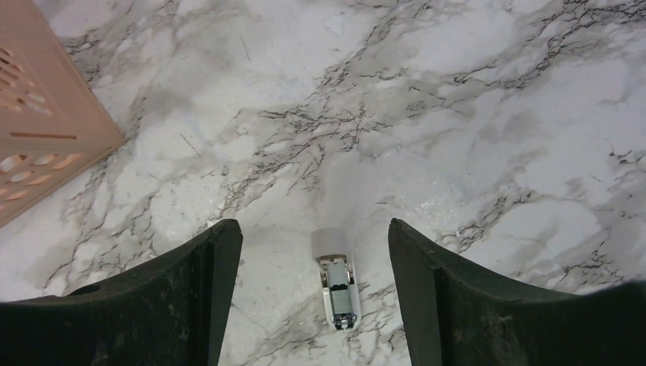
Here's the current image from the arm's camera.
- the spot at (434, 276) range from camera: 0.084 meters.
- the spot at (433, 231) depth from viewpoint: 0.252 meters.
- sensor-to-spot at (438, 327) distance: 0.082 meters.
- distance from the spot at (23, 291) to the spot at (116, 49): 0.212 meters.
